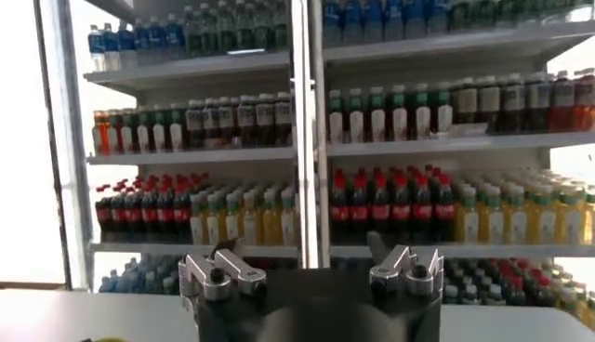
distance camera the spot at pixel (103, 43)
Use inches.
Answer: Roughly 33.3in
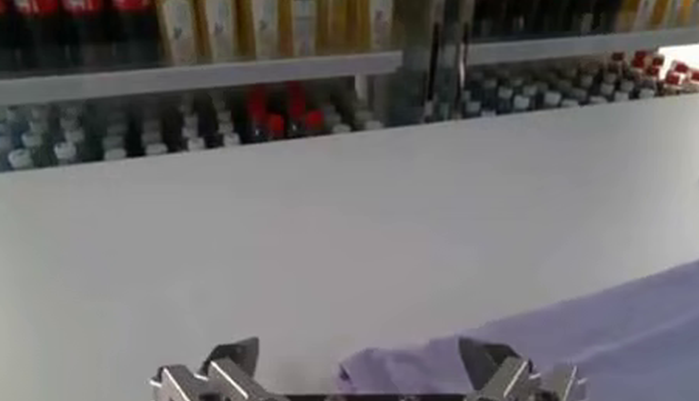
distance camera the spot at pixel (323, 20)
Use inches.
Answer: Roughly 37.1in
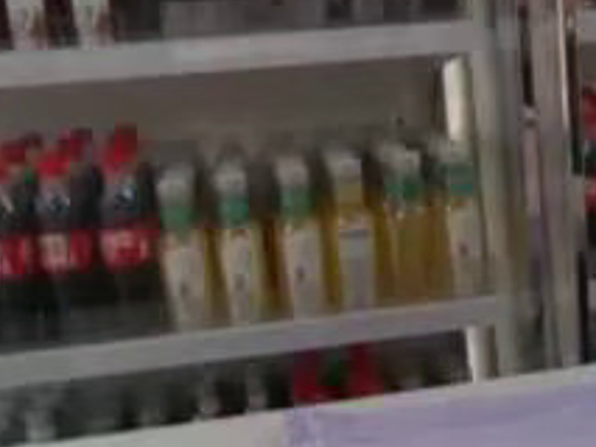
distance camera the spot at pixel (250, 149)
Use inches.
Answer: Roughly 55.1in
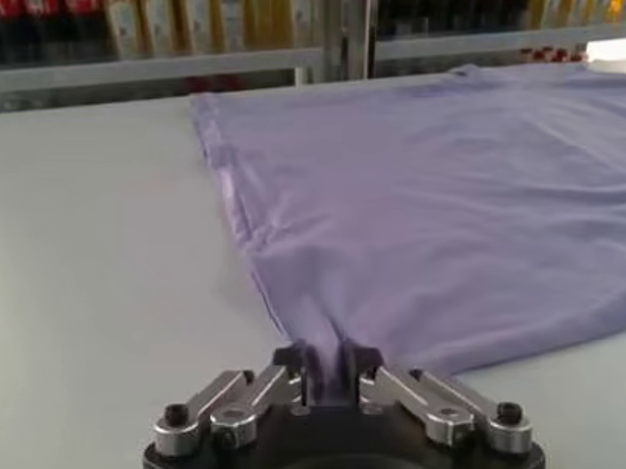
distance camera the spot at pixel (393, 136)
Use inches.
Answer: Roughly 18.4in
